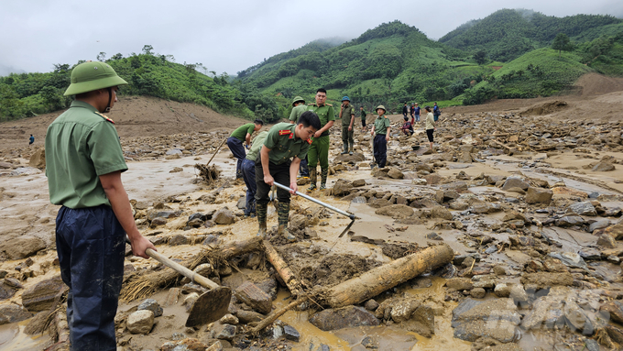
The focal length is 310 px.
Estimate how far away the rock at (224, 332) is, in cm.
235.2
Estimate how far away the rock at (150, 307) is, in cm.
259.2
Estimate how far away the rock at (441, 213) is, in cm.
471.5
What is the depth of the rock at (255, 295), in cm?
269.1
